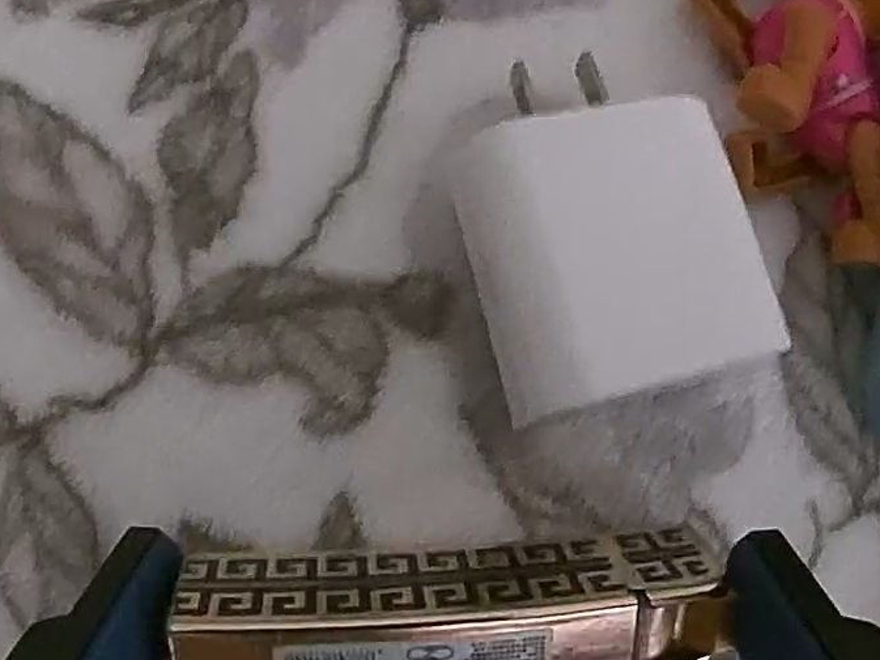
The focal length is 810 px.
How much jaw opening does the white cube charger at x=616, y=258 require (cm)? 4.1 cm
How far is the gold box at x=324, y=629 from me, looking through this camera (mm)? 95 mm
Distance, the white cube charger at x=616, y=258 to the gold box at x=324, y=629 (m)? 0.062 m
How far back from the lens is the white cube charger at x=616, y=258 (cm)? 10.9 cm
